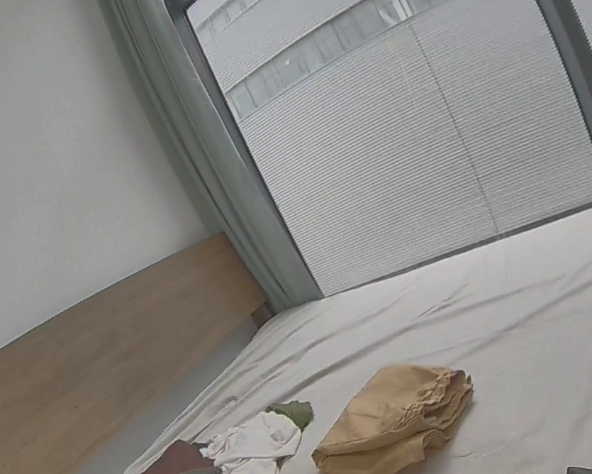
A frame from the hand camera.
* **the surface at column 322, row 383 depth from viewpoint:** 86.9cm
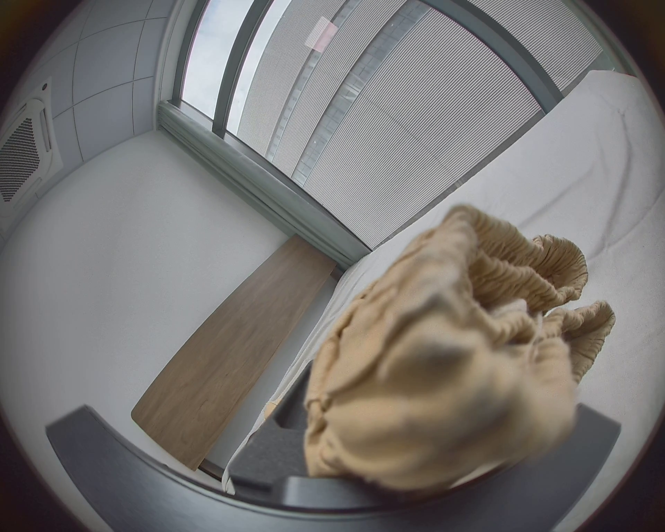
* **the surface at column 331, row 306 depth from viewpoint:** 99.5cm
